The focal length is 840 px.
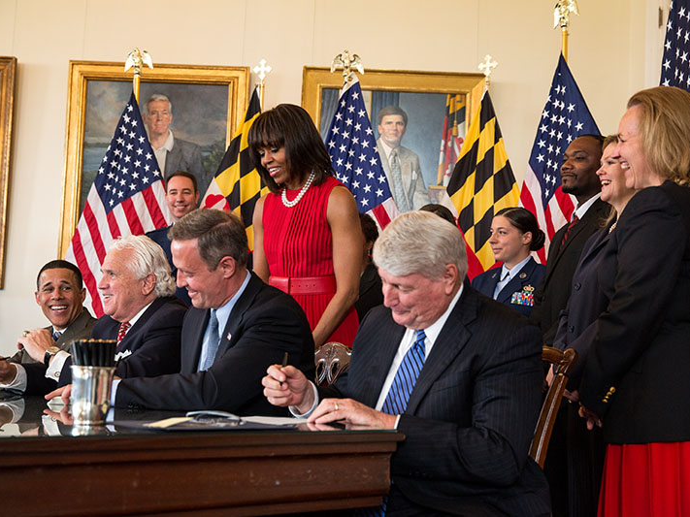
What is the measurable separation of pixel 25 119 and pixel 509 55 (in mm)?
4218

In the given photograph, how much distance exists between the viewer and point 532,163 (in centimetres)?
634

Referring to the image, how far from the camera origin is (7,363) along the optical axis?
9.78 ft

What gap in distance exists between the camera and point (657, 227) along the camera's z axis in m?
2.69

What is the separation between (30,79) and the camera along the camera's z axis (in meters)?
7.27

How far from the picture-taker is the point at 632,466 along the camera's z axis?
2671 mm

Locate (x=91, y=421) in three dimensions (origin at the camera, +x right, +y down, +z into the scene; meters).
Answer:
(-0.53, 0.34, 1.75)

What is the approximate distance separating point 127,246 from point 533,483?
6.40 ft

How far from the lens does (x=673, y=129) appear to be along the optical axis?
283 centimetres

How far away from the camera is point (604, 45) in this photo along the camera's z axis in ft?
23.4

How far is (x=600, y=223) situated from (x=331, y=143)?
9.99 feet

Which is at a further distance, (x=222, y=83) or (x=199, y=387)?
(x=222, y=83)

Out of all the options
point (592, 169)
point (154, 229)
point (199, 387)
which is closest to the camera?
point (199, 387)

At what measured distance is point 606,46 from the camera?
23.4 feet

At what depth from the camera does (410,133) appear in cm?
711

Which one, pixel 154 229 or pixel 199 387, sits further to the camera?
pixel 154 229

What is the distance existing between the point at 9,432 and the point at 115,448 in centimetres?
25

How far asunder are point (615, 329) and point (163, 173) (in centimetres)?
523

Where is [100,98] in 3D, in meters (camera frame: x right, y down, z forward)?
(-2.12, -1.39, 7.26)

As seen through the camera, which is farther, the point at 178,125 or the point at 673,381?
the point at 178,125

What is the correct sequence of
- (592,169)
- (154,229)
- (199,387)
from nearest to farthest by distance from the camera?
(199,387) < (592,169) < (154,229)

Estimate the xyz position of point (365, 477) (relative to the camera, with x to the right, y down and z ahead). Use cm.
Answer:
(4, 45, 173)

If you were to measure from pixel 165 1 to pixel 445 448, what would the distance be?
634 cm
